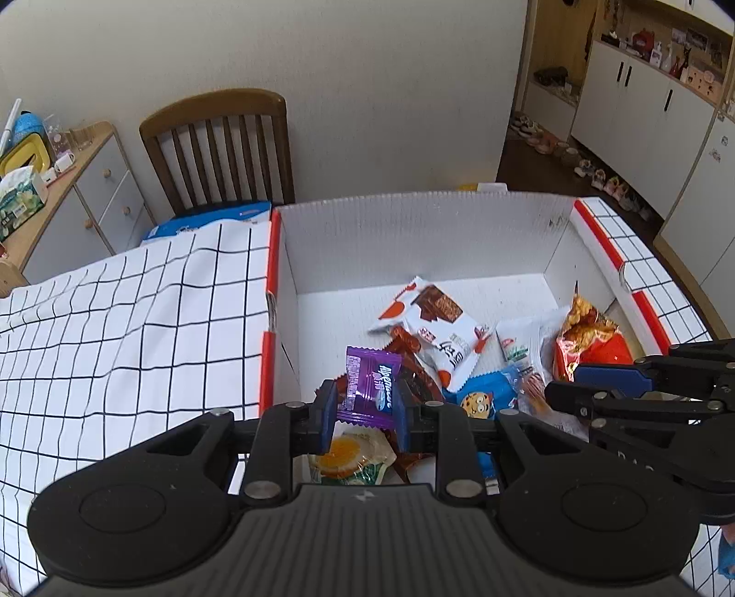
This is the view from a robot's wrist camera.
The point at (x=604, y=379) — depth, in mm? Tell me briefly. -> From where the picture was taken, the point at (x=604, y=379) is about 150 mm away.
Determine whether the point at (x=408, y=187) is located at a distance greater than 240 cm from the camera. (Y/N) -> N
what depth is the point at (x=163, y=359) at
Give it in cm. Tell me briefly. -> The range from the camera to the point at (x=163, y=359) is 28.8 cm.
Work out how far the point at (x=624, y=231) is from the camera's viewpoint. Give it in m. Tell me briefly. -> The distance between the lens and the point at (x=624, y=231) is 0.404 m.
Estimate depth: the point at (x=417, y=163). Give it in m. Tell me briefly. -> Relative to the camera, the point at (x=417, y=163) sits at a depth of 1.091 m.
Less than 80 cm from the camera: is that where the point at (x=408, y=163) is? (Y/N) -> N
